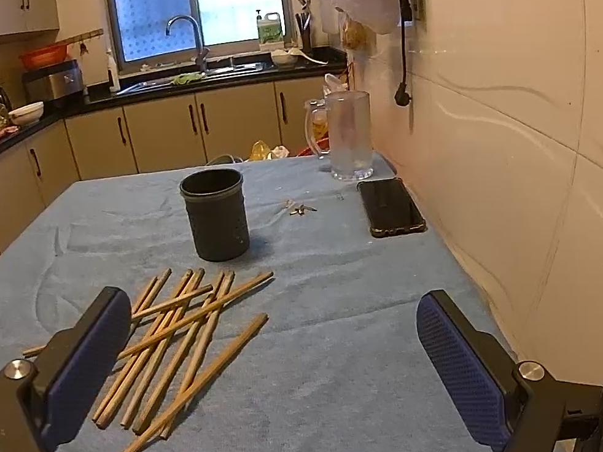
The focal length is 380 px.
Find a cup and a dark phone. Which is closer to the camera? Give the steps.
Cup: at (212, 195), depth ≈ 44.4 cm
Dark phone: at (393, 215), depth ≈ 52.4 cm
Compare the depths: 44.4 < 52.4
Answer: cup
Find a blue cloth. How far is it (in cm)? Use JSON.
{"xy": [328, 436], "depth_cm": 24.0}
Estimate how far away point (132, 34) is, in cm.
219.3
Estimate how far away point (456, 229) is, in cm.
66.0
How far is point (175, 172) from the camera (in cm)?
79.9
